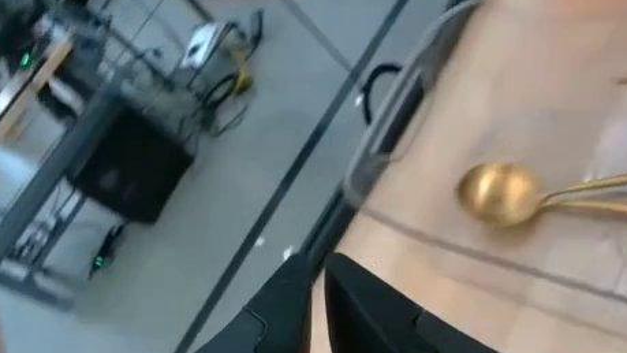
Q: Say the depth of the point at (618, 158). In metres, please. Answer in a sentence.
A: Seen from the camera, the point at (618, 158) lies at a depth of 0.31m.
Q: Say the depth of the point at (253, 220). In metres, please. Answer in a sentence.
A: Seen from the camera, the point at (253, 220) lies at a depth of 1.84m.
Q: Say the depth of the point at (33, 90). In metres, please. Answer in a sentence.
A: Seen from the camera, the point at (33, 90) lies at a depth of 2.02m.
Q: Say the depth of the point at (526, 44). In metres, please. Answer in a sentence.
A: Seen from the camera, the point at (526, 44) lies at a depth of 0.41m.
Q: Say the depth of the point at (504, 85). In metres, please. Answer in a sentence.
A: Seen from the camera, the point at (504, 85) lies at a depth of 0.40m.
Q: Say the depth of the point at (163, 340). In metres, please. Answer in a sentence.
A: Seen from the camera, the point at (163, 340) lies at a depth of 1.74m.
Q: what depth is the point at (196, 45) at
In metres, please. Answer in a sentence.
A: The point at (196, 45) is at a depth of 2.84m.
